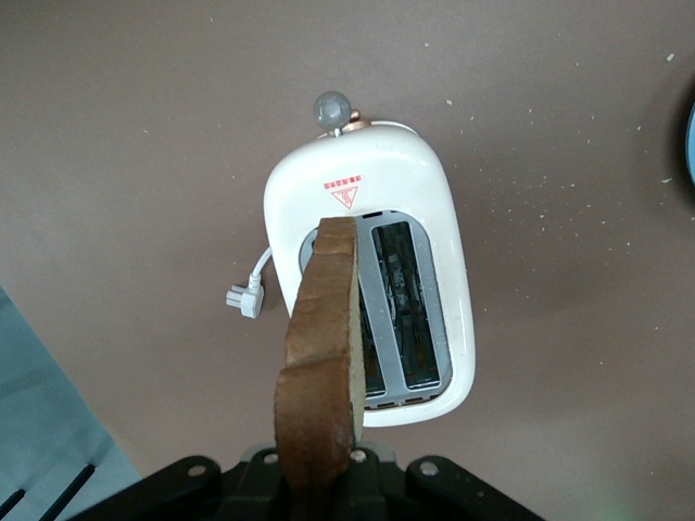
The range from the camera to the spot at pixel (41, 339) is 520 millimeters.
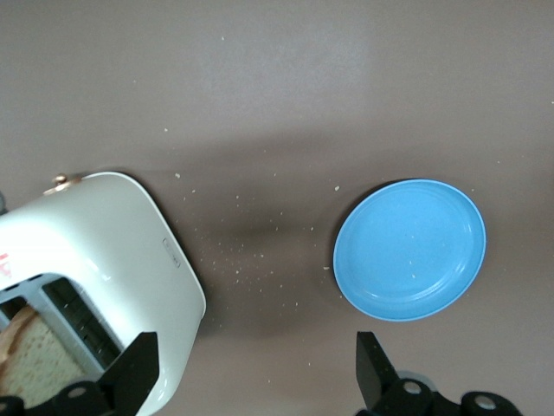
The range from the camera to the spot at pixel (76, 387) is 105 millimeters.
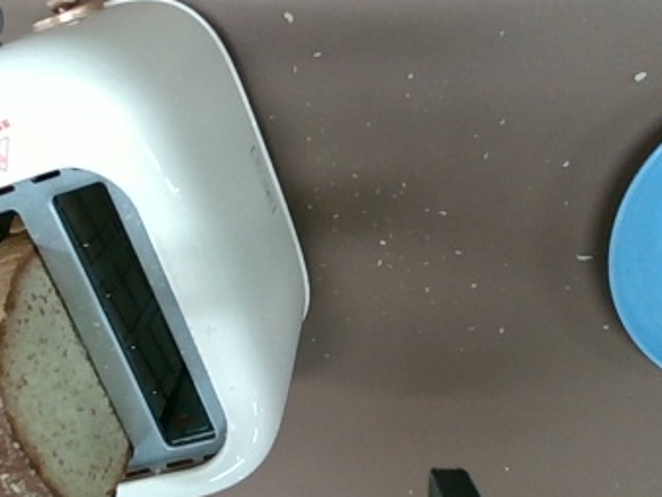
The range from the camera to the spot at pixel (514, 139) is 447 millimeters.
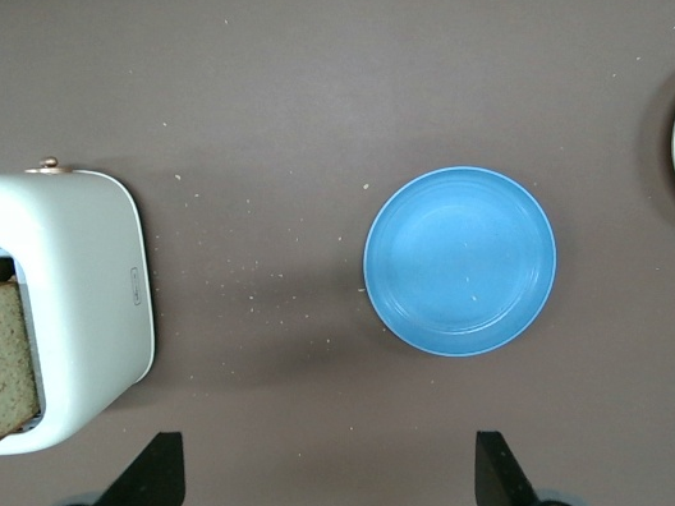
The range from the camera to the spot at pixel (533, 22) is 484 millimeters.
